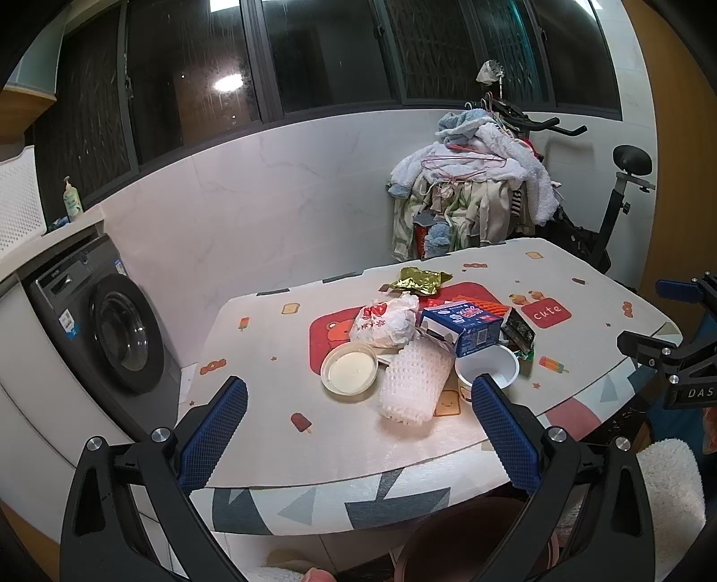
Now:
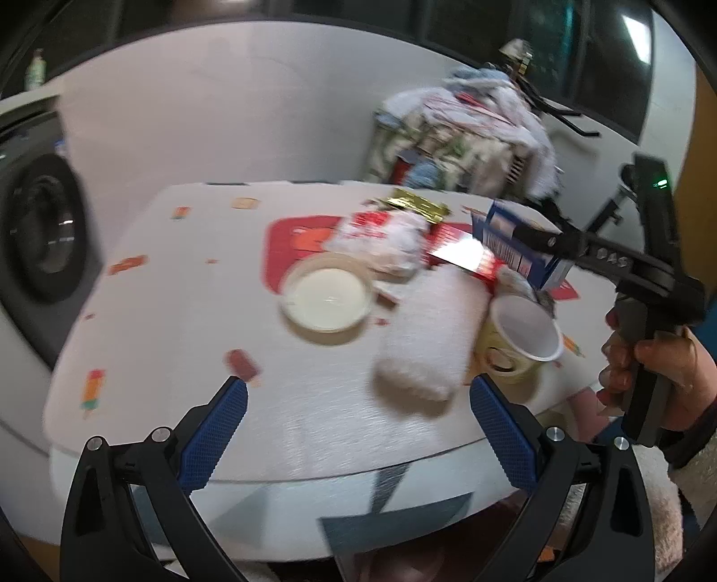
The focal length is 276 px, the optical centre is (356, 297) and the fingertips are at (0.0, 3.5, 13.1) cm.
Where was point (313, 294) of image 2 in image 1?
[341, 371]
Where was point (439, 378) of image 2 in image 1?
[417, 412]
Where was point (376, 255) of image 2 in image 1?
[378, 338]
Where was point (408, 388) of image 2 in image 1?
[400, 421]
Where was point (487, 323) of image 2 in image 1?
[454, 371]
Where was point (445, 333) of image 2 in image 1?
[419, 383]
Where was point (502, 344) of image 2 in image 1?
[464, 384]
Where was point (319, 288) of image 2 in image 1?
[345, 367]
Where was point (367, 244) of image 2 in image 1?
[372, 331]
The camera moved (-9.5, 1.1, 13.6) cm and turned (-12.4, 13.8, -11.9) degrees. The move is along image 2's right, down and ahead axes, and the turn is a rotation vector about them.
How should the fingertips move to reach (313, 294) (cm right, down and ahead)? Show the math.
Match in image 1: (341, 371)
Lens distortion: small
With the camera's turn undone = (341, 371) rotated by (12.4, -13.8, 11.9) degrees = (265, 300)
Disparity in x = 265 - 313 = -48 px
Pixels from centre = 265 - 356 = -91 px
Depth = (focal length * move right - pixels from centre * move ahead) / disparity = (276 * (-9.5) - (-91) * 13.6) / (-48) = (-2622 - (-1237.6)) / (-48) = -1384.4 / (-48) = 28.8 cm
Right of the camera = (x - centre x) * depth / focal length = (313 - 356) * 28.8 / 276 = -4.5 cm
Down from the camera = (y - centre y) * depth / focal length = (294 - 297) * 28.8 / 276 = -0.3 cm
Offset = (right, down, depth) - fingertips = (-4.5, -0.3, 28.8) - (0.0, 3.5, 13.1) = (-4.5, -3.8, 15.7) cm
Would closing now pinch that exact spot? no
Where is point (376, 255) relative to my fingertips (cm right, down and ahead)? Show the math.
Match in image 1: (378, 338)
Lens distortion: small
With the camera's turn undone = (378, 338) rotated by (12.4, -13.8, 11.9) degrees = (309, 275)
Disparity in x = 309 - 376 = -67 px
Pixels from centre = 309 - 356 = -47 px
Depth = (focal length * move right - pixels from centre * move ahead) / disparity = (276 * (-9.5) - (-47) * 13.6) / (-67) = (-2622 - (-639.2)) / (-67) = -1982.8 / (-67) = 29.6 cm
Right of the camera = (x - centre x) * depth / focal length = (376 - 356) * 29.6 / 276 = 2.1 cm
Down from the camera = (y - centre y) * depth / focal length = (255 - 297) * 29.6 / 276 = -4.5 cm
Offset = (right, down, depth) - fingertips = (2.1, -4.5, 29.6) - (0.0, 3.5, 13.1) = (2.1, -8.0, 16.5) cm
Would closing now pinch that exact spot? no
